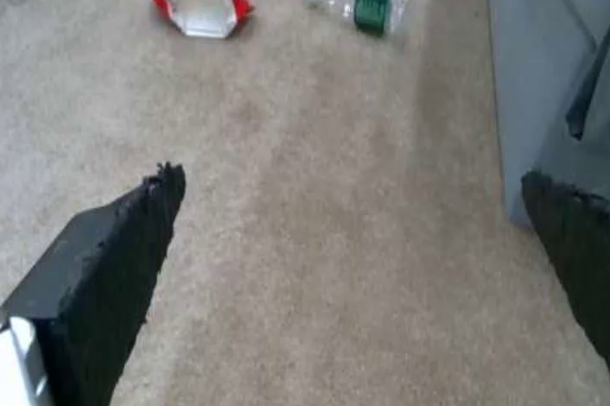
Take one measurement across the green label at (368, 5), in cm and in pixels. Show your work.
Real span ≈ 5.4 cm
Opposite edges: (355, 3), (387, 10)
Span in the image = √((387 − 355)² + (10 − 3)²) = 33 px
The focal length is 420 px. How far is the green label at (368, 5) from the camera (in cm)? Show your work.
Distance from the camera = focal length × real span / span in the image = 420 × 5.4 / 33 = 68.7 cm
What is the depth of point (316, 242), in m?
0.431
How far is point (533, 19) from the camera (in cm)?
51.2
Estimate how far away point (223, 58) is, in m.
0.615
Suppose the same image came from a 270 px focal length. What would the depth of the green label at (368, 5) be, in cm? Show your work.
Distance from the camera = focal length × real span / span in the image = 270 × 5.4 / 33 = 44.2 cm
